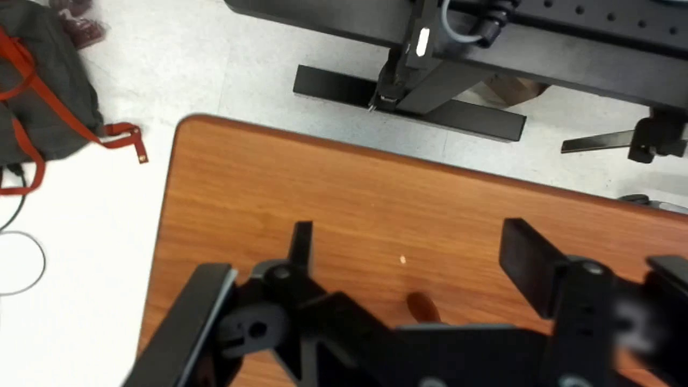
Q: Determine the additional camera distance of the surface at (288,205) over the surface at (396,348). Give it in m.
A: 0.236
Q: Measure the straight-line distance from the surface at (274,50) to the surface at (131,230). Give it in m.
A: 0.623
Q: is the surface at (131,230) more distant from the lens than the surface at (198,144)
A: yes
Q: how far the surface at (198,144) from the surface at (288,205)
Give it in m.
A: 0.084
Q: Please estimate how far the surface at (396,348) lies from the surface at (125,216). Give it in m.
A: 1.168
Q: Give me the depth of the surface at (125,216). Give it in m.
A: 1.076
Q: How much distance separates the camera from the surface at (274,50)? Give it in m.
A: 1.030
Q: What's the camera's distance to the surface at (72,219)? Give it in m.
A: 1.075
